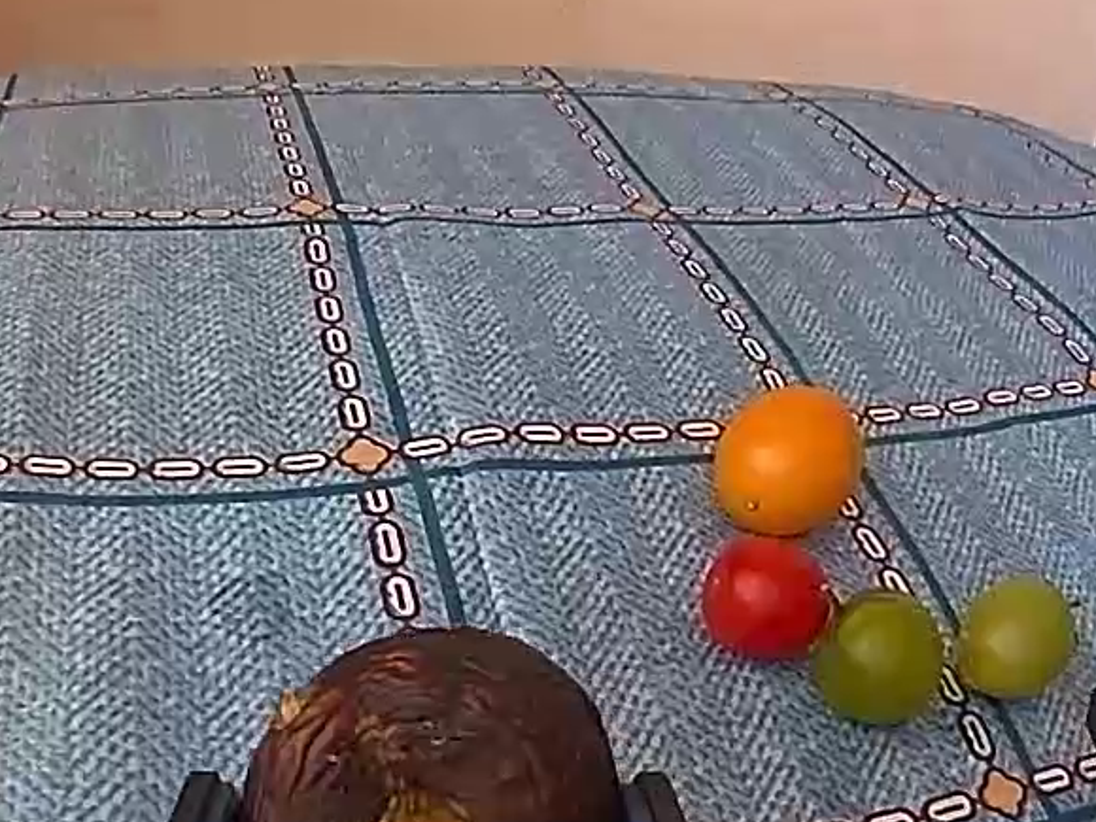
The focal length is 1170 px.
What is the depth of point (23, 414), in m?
0.284
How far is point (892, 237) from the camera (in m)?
0.414
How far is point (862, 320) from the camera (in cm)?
36.5
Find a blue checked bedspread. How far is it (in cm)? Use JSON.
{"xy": [16, 426], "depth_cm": 28.1}
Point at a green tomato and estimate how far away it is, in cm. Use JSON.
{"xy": [877, 664], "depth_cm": 23.0}
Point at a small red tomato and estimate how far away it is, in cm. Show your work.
Location: (762, 586)
Opposite edges: (766, 537), (766, 658)
Size in pixels = 658 − 537 = 121 px
True size ≈ 2.6 cm
Depth = focal length × true size / size in pixels = 1170 × 2.6 / 121 = 25.1 cm
